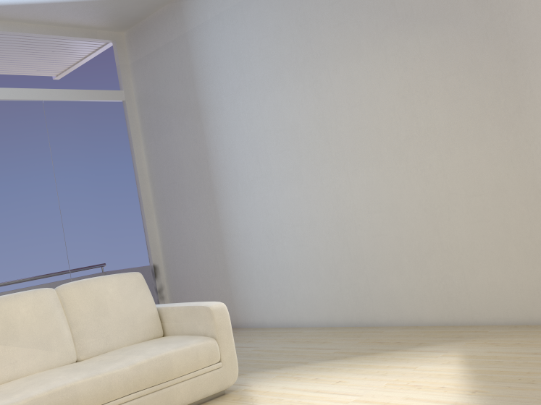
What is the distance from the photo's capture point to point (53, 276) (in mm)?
6663

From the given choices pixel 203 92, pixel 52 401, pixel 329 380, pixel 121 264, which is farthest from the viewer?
pixel 121 264

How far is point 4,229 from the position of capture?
6380mm

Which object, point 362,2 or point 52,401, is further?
point 362,2

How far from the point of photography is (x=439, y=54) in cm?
474

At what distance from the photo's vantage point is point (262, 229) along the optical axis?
20.6 feet

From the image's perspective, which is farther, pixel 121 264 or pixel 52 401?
pixel 121 264

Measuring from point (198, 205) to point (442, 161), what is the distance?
300cm

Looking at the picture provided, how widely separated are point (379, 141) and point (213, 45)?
2272mm

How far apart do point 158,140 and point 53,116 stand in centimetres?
118

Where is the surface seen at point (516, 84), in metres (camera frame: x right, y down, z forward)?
(1.67, -0.80, 4.36)

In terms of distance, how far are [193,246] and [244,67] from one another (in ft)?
6.87

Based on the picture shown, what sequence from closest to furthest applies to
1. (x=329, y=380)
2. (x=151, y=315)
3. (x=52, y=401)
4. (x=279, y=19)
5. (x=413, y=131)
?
(x=52, y=401) → (x=329, y=380) → (x=151, y=315) → (x=413, y=131) → (x=279, y=19)

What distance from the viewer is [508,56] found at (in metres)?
4.39

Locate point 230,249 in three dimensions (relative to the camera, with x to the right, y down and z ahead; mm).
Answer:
(-413, 483, 6661)

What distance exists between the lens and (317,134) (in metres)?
5.66

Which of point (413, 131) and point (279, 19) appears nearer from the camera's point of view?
point (413, 131)

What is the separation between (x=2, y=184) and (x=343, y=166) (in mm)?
3454

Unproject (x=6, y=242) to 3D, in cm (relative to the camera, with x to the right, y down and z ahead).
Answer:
(-262, 40, 638)

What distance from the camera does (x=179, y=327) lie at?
4318mm

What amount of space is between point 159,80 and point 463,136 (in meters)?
3.80

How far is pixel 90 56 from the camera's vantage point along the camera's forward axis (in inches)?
315

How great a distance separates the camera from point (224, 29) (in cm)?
639
